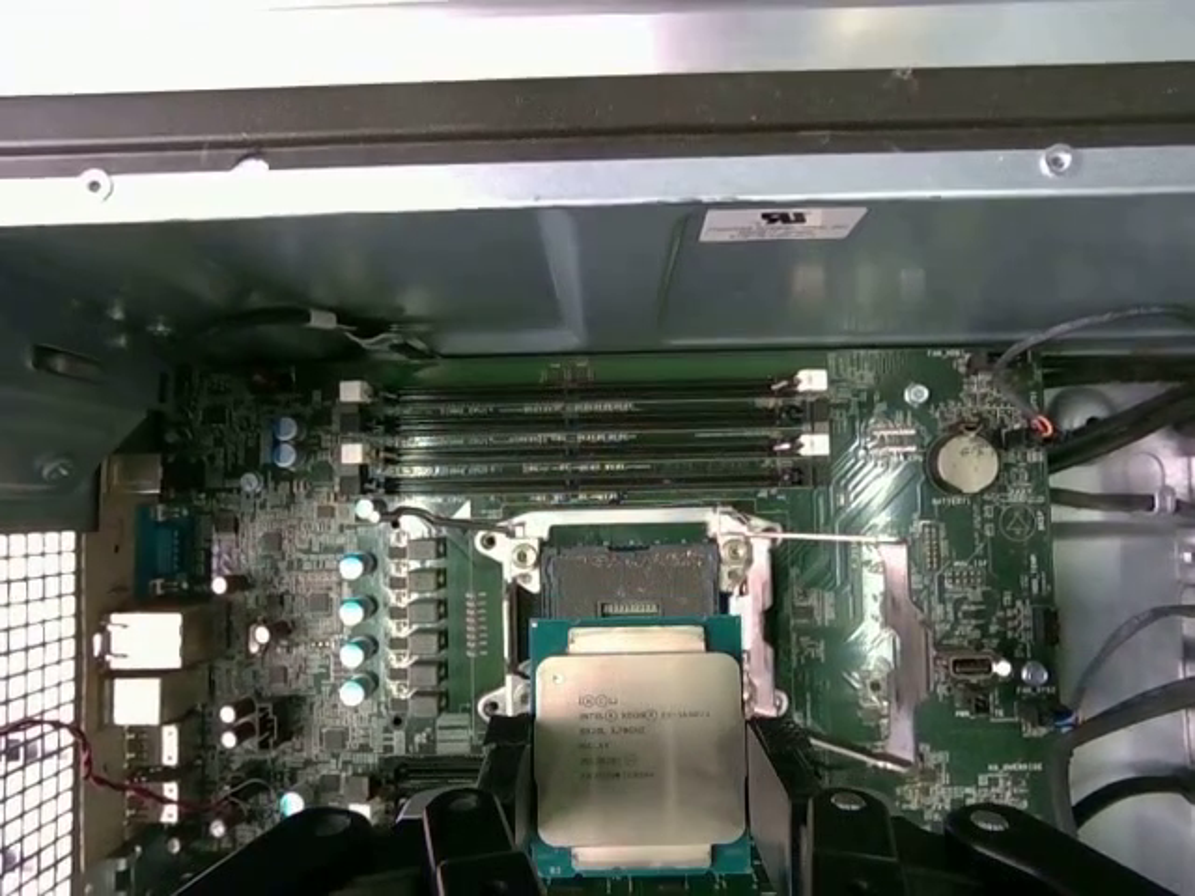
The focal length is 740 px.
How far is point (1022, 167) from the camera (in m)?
0.104
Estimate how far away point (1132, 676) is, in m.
0.257
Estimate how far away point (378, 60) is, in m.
0.280
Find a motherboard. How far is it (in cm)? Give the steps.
Location: (366, 527)
Opposite edges: (119, 621), (1050, 575)
Apparent size = sqrt((1050 - 119)^2 + (621 - 575)^2) = 932 px
Physical size ≈ 29.9 cm
Depth = focal length * physical size / apparent size = 740 * 29.9 / 932 = 23.7 cm
